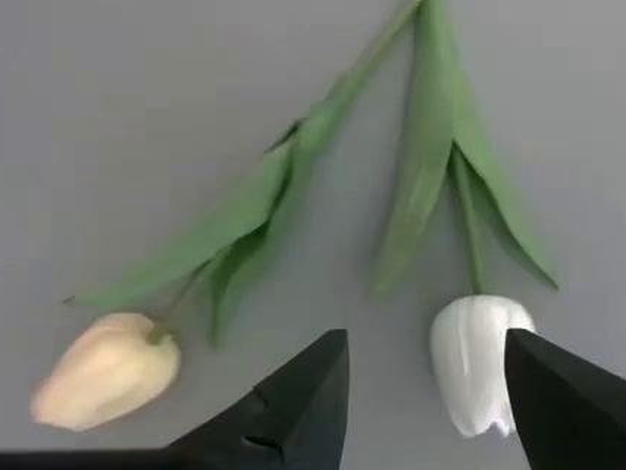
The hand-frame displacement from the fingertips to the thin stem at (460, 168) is 0.014 metres right, 0.032 metres up and 0.057 metres forward.
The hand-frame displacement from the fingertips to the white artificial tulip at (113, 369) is 0.092 metres left, 0.023 metres down and 0.027 metres forward.
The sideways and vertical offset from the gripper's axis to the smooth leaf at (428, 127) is 0.003 metres right and 0.045 metres up.
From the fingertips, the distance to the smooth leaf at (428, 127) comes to 0.072 metres.
